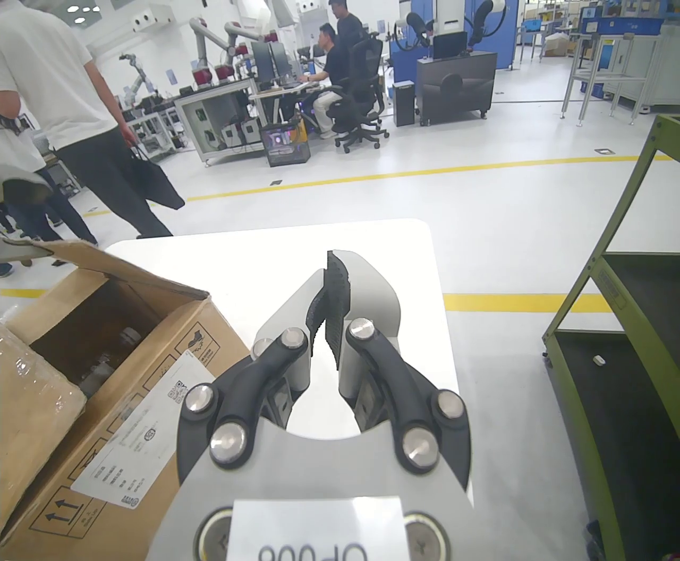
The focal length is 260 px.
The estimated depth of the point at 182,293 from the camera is one foot.
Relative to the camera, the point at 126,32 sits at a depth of fourteen feet.
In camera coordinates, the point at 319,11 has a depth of fourteen feet.
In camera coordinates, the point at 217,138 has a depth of eleven feet.
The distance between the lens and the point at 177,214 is eight feet.
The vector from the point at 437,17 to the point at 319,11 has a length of eight feet.
